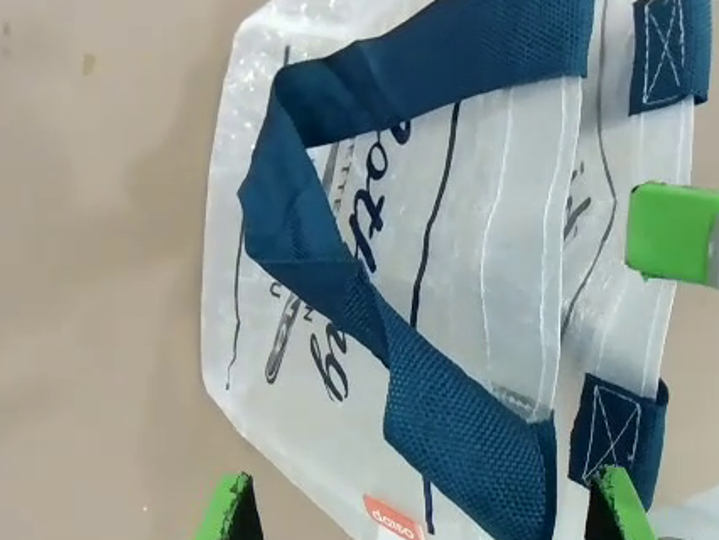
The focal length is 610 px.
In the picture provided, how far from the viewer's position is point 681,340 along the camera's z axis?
60.5 cm

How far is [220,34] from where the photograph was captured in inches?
14.63

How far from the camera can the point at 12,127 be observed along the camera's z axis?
330 millimetres

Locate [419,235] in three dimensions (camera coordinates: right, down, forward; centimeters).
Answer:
(1.8, -1.1, 18.6)

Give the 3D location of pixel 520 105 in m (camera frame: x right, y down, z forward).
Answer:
(0.041, -0.044, 0.152)

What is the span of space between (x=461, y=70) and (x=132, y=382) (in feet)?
1.02

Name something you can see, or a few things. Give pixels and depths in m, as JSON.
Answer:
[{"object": "bag", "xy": [443, 223], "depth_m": 0.176}]

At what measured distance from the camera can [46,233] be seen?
1.146 feet

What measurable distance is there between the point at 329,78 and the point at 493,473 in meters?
0.18

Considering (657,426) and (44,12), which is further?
(44,12)

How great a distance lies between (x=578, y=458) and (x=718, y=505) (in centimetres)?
109.3

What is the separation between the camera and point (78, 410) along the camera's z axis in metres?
0.37

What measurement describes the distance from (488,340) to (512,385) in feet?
0.05

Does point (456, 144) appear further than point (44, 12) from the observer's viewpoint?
No

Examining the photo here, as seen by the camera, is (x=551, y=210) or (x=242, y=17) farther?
(x=242, y=17)

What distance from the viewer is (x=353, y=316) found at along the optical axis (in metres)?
0.18

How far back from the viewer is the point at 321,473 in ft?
0.86

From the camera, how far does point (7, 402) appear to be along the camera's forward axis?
1.152 feet
